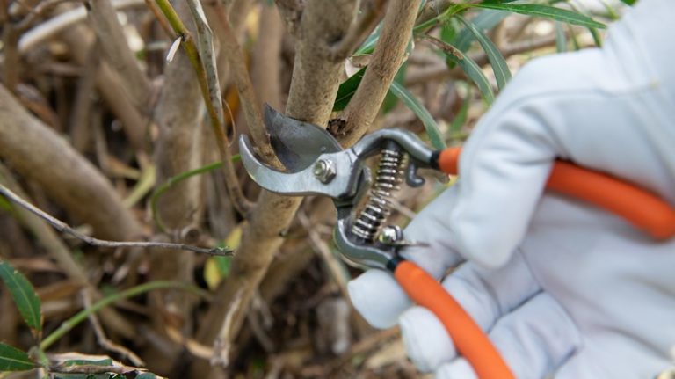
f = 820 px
1. What length does the coil spring at (381, 193) have?
A) 40 millimeters
B) 24 millimeters
A)
2. how far away is the curved cutting blade at (303, 176) from the dry twig at (103, 336)
A) 25 millimeters
B) 212 millimeters
C) 104 millimeters
D) 51 millimeters
B)
3. Which is farther away in this picture, the curved cutting blade at (303, 176) or the leaf stem at (174, 183)?
A) the curved cutting blade
B) the leaf stem
B)
